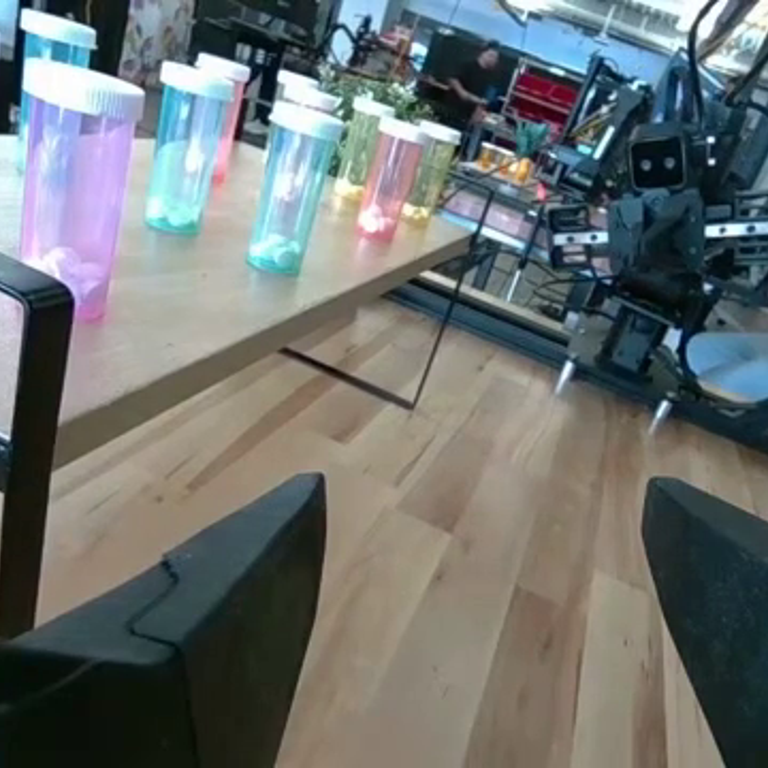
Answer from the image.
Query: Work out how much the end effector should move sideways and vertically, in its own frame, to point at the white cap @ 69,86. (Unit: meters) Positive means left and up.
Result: +0.095, +0.067
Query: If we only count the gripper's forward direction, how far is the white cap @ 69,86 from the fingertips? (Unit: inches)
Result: 3.0
